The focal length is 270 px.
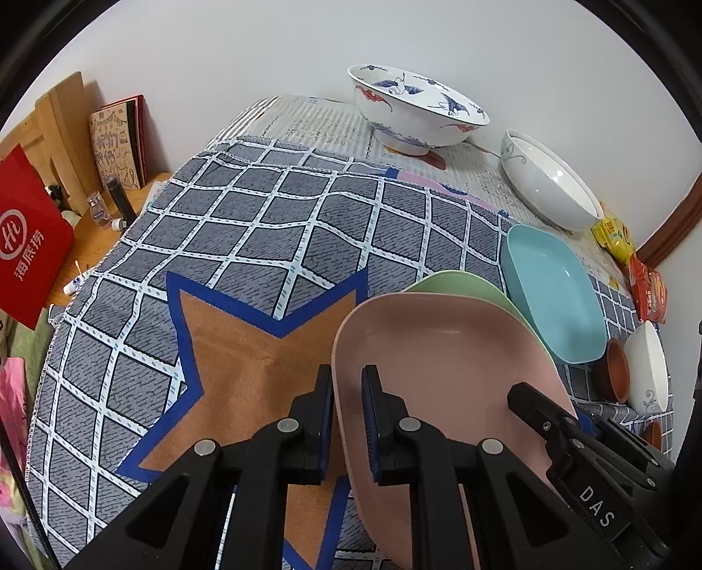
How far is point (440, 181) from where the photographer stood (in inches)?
10.58

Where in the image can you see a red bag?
(31, 241)

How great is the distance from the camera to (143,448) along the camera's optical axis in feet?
0.321

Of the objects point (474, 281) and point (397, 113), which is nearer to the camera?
point (474, 281)

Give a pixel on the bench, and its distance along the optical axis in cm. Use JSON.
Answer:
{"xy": [246, 228], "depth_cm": 17.5}

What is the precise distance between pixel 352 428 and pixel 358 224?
137 millimetres

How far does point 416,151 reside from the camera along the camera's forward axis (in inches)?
11.25

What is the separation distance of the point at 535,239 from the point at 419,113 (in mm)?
173

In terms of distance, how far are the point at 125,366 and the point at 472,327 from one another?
0.208 m

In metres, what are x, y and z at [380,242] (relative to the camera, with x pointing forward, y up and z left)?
(0.189, 0.045, -0.025)

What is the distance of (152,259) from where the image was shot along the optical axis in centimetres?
14.5

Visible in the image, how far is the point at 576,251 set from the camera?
273mm

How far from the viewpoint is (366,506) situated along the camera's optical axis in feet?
0.310

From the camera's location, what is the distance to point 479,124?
21.1cm

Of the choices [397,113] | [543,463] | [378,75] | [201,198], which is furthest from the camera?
[378,75]

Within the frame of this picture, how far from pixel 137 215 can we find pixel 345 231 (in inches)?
18.55

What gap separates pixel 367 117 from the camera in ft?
0.817

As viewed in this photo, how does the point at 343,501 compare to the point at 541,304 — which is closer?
the point at 343,501

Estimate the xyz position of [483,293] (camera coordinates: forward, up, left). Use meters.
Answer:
(0.169, 0.008, -0.094)
